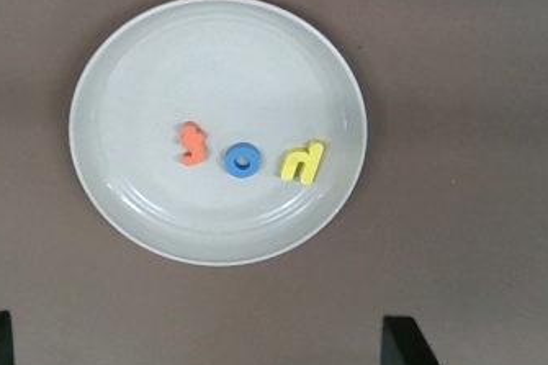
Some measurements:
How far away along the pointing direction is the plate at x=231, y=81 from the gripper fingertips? about 27 centimeters
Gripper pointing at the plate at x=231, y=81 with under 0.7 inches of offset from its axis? no
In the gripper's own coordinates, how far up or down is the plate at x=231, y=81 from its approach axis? up 4 centimeters
